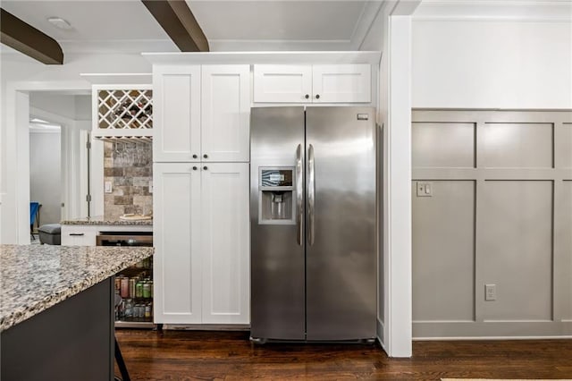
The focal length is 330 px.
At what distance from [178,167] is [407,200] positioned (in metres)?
1.80

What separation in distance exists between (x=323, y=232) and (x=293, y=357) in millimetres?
902

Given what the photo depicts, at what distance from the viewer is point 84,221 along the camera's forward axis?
2812mm

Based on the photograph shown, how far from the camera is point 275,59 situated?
271 cm

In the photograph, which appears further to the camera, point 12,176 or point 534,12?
point 12,176

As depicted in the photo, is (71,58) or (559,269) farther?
(71,58)

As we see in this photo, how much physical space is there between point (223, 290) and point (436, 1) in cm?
270

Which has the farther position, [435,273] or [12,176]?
[12,176]

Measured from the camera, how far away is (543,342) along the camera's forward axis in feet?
8.43

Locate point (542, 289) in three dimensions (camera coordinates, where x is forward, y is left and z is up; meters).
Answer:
(2.63, -2.04, -0.79)

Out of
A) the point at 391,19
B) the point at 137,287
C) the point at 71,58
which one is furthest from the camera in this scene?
the point at 71,58

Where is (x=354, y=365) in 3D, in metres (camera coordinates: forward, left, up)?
(2.24, -0.46, -1.18)

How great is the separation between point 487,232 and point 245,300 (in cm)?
201

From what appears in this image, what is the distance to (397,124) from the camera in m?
2.35

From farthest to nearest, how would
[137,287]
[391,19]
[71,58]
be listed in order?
[71,58], [137,287], [391,19]

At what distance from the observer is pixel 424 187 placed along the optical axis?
262 centimetres

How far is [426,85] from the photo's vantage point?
8.34 ft

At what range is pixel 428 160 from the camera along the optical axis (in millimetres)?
2615

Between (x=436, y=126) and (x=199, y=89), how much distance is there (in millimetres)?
1912

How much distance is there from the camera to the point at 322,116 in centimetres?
244

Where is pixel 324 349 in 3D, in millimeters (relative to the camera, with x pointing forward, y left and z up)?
(2459, -289, -1181)

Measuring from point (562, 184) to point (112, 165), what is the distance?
13.2ft

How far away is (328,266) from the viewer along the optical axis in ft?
8.02
